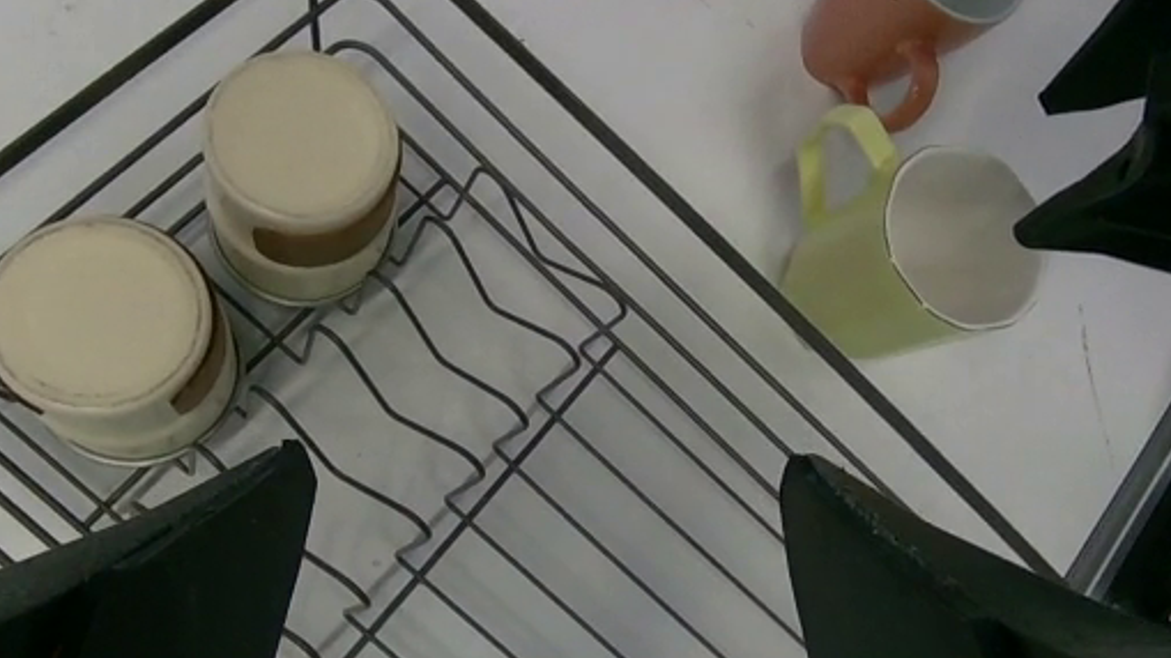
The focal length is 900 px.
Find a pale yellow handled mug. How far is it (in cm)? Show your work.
Position in the image: (921, 240)
Endpoints: (803, 225), (1036, 254)
Apparent size = sqrt((1036 - 803)**2 + (254 - 225)**2) = 235 px
Physical size ~ 10.5 cm
Distance = focal length * physical size / apparent size = 900 * 10.5 / 235 = 40.2 cm
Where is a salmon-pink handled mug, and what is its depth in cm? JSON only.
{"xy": [870, 24], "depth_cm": 44.4}
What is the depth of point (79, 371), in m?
0.270
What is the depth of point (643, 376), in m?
0.442
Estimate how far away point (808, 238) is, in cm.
44.3
